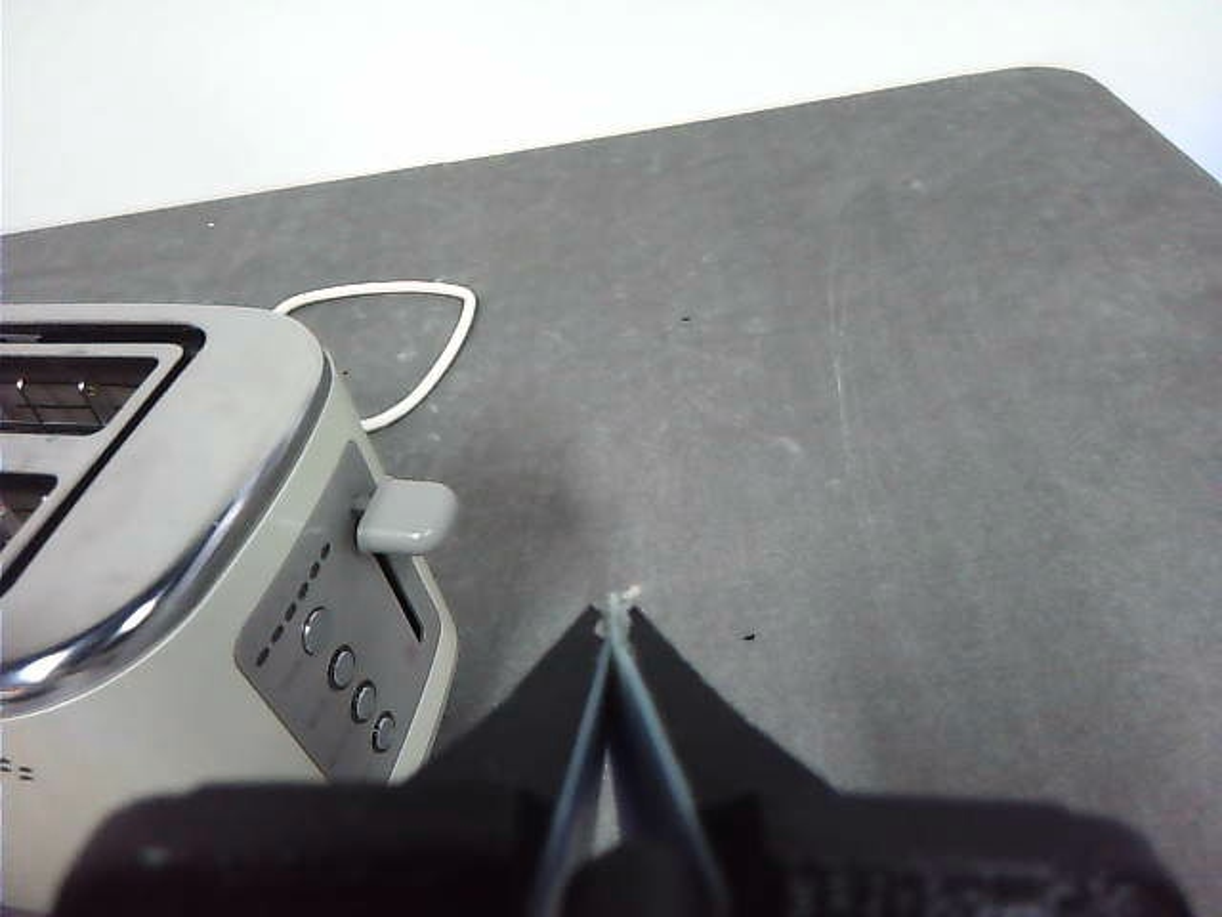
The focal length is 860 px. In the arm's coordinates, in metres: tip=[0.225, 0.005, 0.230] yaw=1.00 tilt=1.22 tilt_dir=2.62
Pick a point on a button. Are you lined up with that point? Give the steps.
Button: pixel (342, 667)
Going straight down, the gripper lands: below the picture
Error right in the picture ≈ -0.106 m
Error up in the picture ≈ 0.078 m
Picture right, in the arm's axes = (cos(yaw), sin(yaw)) = (cos(1.00), sin(1.00)) = (0.540, 0.841)
Picture up, in the arm's axes = (-sin(yaw), cos(yaw)) = (-0.841, 0.540)
Move = error right × picture right + error up × picture up = -0.106 × (0.540, 0.841) + 0.078 × (-0.841, 0.540) = (-0.123, -0.047) m
New position = tip + move = (0.225, 0.005) + (-0.123, -0.047) = (0.102, -0.042) m
Distance to move = √((-0.123)² + (-0.047)²) = 0.132 m
Lined up (within 0.02 m)? 0.132 ≥ 0.02, so no
